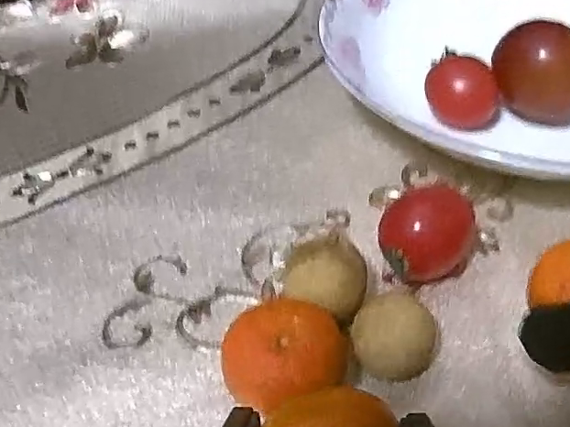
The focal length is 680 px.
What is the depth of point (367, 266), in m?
0.227
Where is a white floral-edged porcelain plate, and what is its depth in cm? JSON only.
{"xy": [412, 2], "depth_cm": 30.6}
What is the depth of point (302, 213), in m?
0.243
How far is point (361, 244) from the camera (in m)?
0.233
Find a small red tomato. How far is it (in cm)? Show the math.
Location: (427, 230)
Opposite edges: (378, 243), (474, 224)
Apparent size = sqrt((474 - 378)^2 + (243 - 224)^2) = 98 px
Actual size ≈ 3.2 cm
Depth = focal length * actual size / apparent size = 680 * 3.2 / 98 = 22.2 cm
